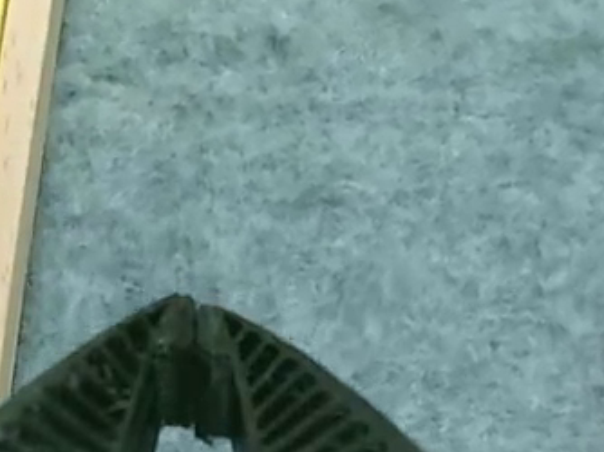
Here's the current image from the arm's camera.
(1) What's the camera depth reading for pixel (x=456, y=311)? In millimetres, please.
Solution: 169 mm.
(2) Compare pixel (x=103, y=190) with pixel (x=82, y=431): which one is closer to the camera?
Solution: Pixel (x=82, y=431).
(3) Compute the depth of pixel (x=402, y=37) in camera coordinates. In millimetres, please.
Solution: 175 mm.
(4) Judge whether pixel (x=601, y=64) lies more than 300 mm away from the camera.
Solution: No.
